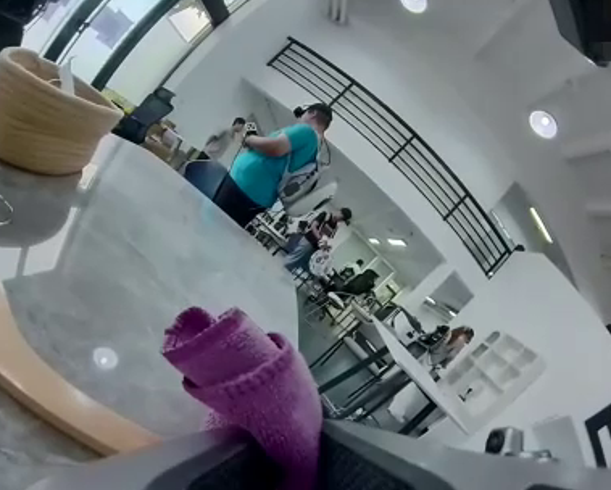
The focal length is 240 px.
<question>Can you tell if the point at (408, 132) is more than 8 m away from the camera? True or false?</question>
<answer>False.</answer>
<question>how far is the point at (83, 278) from the point at (511, 290) in real life
Report lengths in meters. A rough figure will do.</question>
<answer>Roughly 4.9 m.</answer>
<question>How far apart, point to point, are the point at (165, 128) and the point at (408, 132) in meters? A rough figure will do.</question>
<answer>Roughly 4.0 m.</answer>
<question>Compute the norm of the vector from the point at (460, 139) to the point at (139, 358). Report lengths in meters. A rough figure will do.</question>
<answer>Roughly 5.5 m.</answer>
<question>Looking at this photo, is the point at (489, 181) or the point at (165, 128) farther from where the picture was taken?</question>
<answer>The point at (489, 181).</answer>
